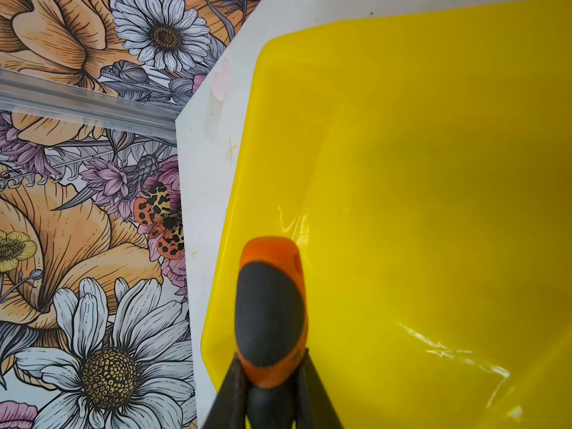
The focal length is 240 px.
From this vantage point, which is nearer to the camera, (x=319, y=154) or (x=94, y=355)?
(x=319, y=154)

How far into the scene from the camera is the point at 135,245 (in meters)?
0.45

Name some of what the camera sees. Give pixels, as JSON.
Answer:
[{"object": "screwdriver", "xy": [269, 315]}]

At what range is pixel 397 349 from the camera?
0.16 m

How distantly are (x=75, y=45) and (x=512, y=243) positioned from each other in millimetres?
498

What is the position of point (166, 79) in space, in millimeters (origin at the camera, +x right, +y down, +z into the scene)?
(-205, -215, 407)

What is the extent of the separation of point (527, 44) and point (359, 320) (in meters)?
0.16

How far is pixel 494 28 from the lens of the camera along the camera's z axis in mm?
75

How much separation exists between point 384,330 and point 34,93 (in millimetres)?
565

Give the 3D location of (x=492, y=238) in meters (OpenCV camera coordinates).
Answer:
(0.104, 0.011, 0.127)

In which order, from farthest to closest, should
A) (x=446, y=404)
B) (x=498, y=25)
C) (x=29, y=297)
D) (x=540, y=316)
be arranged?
(x=29, y=297), (x=446, y=404), (x=540, y=316), (x=498, y=25)

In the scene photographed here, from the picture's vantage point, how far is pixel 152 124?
0.49 meters

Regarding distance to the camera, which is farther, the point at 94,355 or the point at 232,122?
the point at 94,355

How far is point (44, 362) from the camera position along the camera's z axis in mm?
344

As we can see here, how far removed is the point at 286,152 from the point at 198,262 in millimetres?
305

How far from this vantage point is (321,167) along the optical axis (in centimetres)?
20.1

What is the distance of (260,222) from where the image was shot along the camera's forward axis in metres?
0.19

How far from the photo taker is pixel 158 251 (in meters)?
0.48
